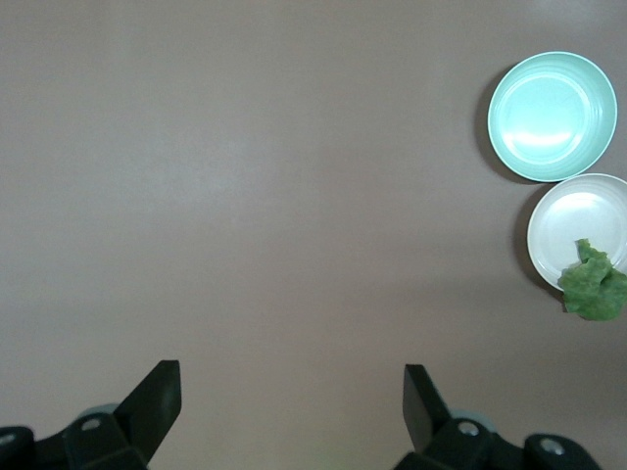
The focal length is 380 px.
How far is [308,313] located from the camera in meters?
0.660

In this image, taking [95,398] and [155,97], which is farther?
[95,398]

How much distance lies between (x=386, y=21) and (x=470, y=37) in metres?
0.138

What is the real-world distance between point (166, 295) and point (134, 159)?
0.240 metres

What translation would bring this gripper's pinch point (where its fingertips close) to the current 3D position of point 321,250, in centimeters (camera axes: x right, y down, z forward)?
(1.9, -4.4, 48.4)

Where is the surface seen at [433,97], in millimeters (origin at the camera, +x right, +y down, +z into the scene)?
(190, -231, 616)

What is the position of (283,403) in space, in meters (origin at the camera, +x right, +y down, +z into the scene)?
(-0.059, 0.295, 0.678)

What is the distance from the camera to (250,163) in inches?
25.07

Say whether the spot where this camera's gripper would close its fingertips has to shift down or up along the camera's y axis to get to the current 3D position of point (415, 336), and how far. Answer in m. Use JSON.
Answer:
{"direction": "down", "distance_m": 0.106}

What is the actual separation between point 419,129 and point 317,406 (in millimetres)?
511

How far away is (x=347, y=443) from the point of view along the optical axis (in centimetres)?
68.1

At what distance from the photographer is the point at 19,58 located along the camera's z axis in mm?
630

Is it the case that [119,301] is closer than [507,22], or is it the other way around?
[507,22]

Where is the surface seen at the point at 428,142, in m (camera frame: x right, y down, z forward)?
(0.184, -0.159, 0.623)

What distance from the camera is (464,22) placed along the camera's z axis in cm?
60.2

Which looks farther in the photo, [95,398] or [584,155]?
[95,398]

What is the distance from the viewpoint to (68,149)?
64.3 cm

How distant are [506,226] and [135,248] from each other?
63.6 centimetres

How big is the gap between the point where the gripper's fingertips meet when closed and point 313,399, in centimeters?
55.8

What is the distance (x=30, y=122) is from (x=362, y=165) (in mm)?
568

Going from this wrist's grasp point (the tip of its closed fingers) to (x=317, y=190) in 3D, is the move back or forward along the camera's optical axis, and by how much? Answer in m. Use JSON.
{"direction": "forward", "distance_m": 0.473}

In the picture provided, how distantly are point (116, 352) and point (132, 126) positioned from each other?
1.314ft

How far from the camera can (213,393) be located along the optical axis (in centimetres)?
68.1

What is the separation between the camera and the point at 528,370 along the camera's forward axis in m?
0.657

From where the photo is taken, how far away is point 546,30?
1.966 feet
